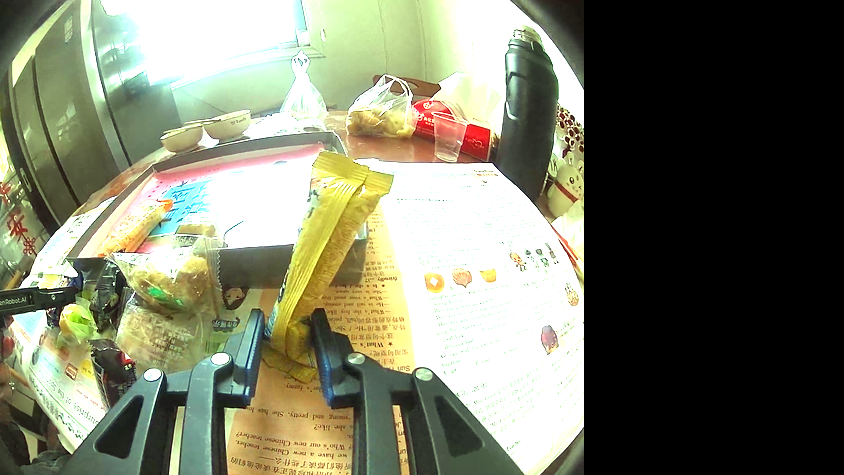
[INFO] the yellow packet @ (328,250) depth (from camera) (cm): 9.1
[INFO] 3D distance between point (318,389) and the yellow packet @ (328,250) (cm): 7.3
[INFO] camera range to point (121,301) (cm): 12.0
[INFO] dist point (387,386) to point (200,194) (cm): 26.4
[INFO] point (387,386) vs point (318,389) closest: point (387,386)
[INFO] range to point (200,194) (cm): 25.6
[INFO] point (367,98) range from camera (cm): 37.8
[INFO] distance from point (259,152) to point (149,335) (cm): 28.2
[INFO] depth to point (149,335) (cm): 9.6
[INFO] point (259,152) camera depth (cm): 31.4
